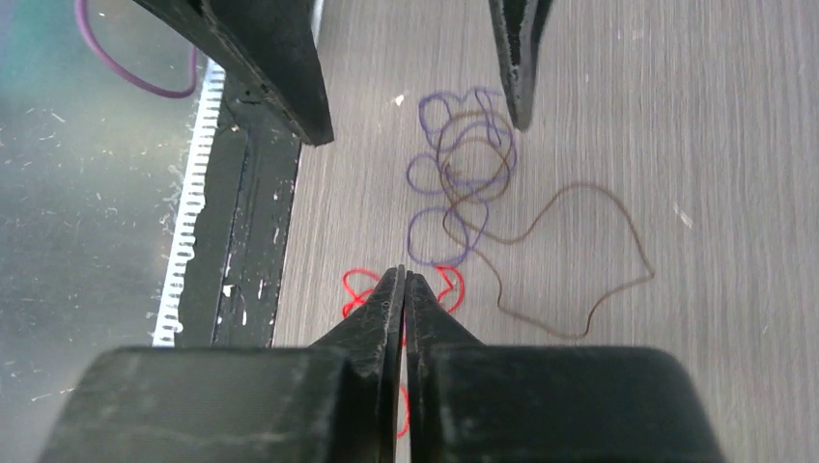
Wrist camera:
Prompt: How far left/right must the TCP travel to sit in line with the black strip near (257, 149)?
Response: left: 165 millimeters

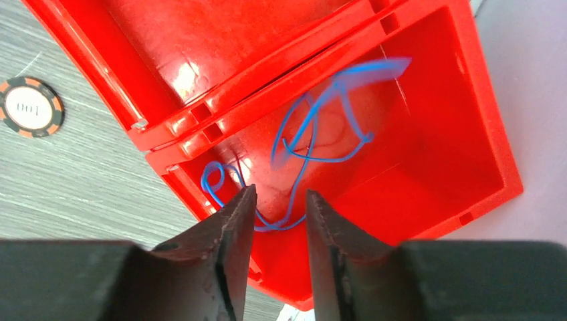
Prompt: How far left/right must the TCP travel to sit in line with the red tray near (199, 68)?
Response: left: 54 millimeters

